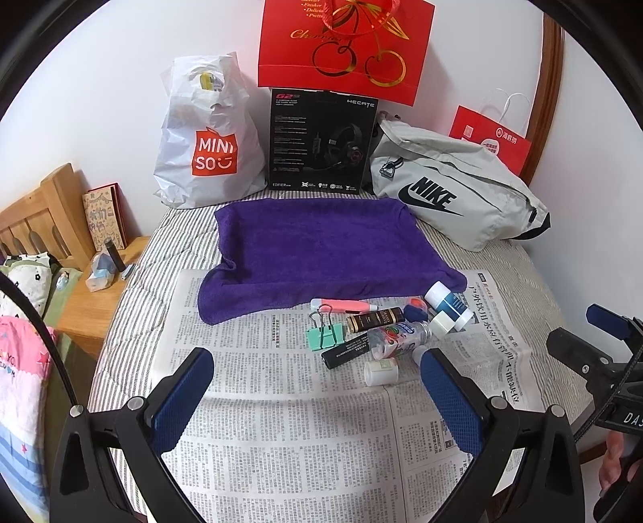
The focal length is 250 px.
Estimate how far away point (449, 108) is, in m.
0.455
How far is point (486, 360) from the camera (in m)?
0.267
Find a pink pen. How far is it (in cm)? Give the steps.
Pixel: (340, 305)
Opposite edges: (310, 304), (377, 308)
Size in the image = sqrt((377 - 310)^2 + (308 - 304)^2) = 67 px
Physical size ≈ 9.1 cm
Distance = focal length * physical size / size in the image = 250 * 9.1 / 67 = 34.0 cm
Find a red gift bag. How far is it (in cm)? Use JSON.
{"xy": [472, 126], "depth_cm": 41.5}
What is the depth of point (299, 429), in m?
0.210
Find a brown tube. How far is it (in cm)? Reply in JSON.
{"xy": [369, 320], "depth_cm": 31.0}
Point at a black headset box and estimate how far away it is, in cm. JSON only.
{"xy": [320, 131], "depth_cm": 43.1}
